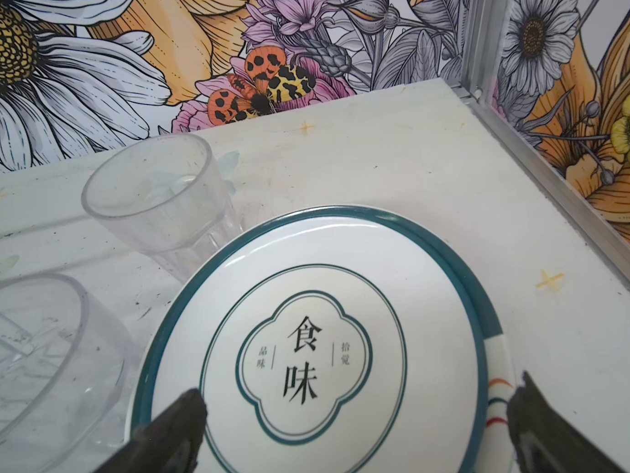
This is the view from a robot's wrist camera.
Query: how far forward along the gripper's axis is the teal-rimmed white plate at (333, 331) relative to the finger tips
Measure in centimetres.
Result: Approximately 7.7 centimetres
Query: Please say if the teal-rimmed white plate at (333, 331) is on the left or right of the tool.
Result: Left
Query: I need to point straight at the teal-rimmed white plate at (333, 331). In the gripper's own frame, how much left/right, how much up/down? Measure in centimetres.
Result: Left 1.2 centimetres, down 4.5 centimetres
